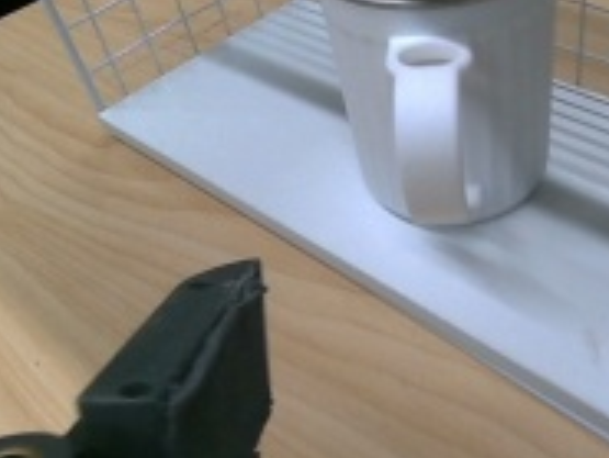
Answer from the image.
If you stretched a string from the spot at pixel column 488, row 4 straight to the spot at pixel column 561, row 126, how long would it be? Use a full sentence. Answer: The distance of the spot at pixel column 488, row 4 from the spot at pixel column 561, row 126 is about 125 mm.
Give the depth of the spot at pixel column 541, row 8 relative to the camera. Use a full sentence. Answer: The spot at pixel column 541, row 8 has a depth from the camera of 238 mm.
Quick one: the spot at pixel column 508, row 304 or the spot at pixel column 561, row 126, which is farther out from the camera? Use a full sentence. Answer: Between the spot at pixel column 561, row 126 and the spot at pixel column 508, row 304, the one lying at greater depth is the spot at pixel column 561, row 126.
